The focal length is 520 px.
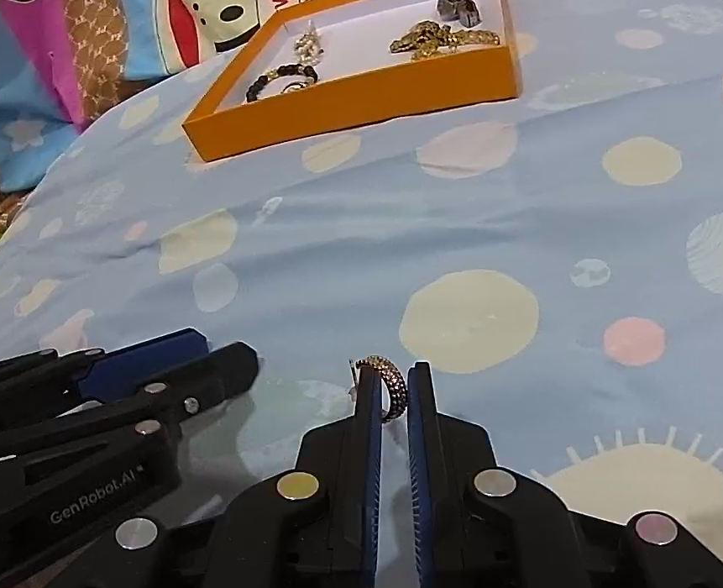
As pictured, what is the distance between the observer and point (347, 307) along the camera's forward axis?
0.661ft

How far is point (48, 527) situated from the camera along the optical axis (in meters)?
0.093

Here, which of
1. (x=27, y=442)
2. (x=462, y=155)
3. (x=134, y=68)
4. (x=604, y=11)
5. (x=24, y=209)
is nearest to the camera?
(x=27, y=442)

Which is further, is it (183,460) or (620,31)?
(620,31)

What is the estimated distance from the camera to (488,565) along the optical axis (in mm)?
67

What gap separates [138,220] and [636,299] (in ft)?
0.959

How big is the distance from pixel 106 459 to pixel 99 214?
0.979 feet

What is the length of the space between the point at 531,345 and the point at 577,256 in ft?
0.132

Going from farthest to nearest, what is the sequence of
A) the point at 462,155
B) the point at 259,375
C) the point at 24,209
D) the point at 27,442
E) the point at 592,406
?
the point at 24,209 > the point at 462,155 > the point at 259,375 > the point at 592,406 > the point at 27,442

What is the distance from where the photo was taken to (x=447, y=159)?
0.239 meters

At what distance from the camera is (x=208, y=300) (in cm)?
23.8

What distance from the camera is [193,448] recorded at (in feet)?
0.607

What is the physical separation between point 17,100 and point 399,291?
68.1 centimetres

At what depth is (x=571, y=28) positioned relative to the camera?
11.22 inches

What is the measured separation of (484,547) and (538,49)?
0.297 m

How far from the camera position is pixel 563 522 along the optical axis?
6.7 centimetres

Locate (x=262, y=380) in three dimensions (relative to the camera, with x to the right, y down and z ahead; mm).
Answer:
(-38, 33, 194)

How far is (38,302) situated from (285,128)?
206 mm

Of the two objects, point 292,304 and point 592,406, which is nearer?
point 592,406

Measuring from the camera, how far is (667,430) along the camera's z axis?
0.125 meters

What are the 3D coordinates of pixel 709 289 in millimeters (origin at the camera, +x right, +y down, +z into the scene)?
(115, 0, 145)

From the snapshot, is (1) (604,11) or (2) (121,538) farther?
(1) (604,11)

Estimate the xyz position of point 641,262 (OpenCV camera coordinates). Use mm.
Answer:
(98, -10, 163)
